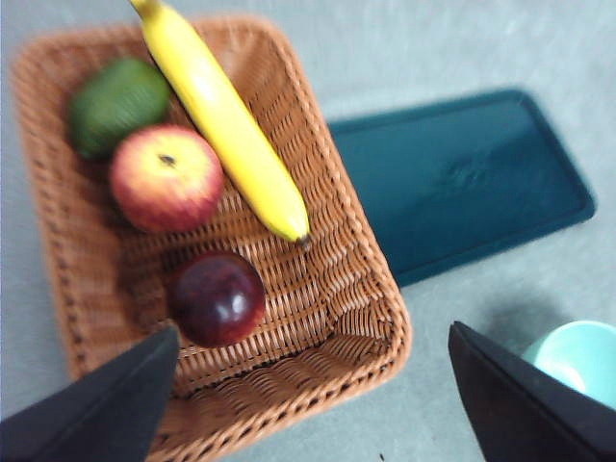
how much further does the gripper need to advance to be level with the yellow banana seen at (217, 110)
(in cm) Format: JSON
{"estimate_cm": 21.8}
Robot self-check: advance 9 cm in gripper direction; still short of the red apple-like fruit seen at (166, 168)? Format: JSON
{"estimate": true}
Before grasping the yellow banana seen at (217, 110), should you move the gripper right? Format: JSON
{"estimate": false}
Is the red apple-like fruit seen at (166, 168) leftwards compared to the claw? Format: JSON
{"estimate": true}
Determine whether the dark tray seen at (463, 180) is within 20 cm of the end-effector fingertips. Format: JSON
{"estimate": false}
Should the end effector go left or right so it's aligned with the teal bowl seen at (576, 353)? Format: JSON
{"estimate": "right"}
